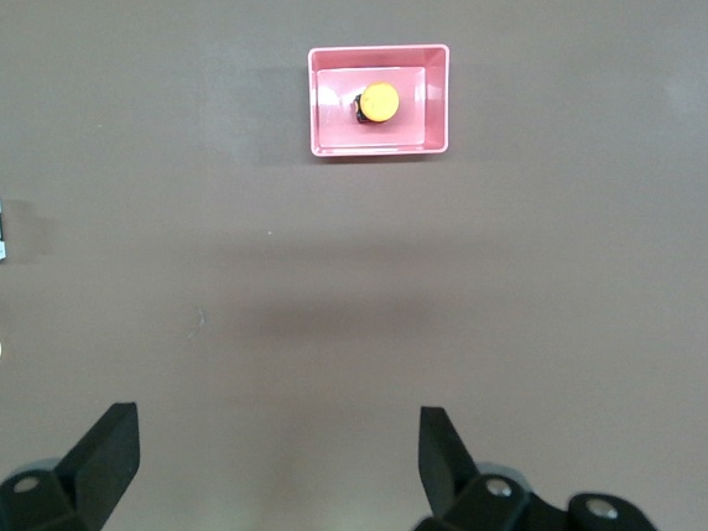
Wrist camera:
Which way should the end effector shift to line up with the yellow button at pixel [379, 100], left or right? right
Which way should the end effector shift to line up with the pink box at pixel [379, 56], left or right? right
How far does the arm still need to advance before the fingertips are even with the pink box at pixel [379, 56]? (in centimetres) around 37.7 cm
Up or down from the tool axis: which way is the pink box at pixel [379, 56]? up
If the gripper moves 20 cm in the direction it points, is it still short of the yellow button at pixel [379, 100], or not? yes
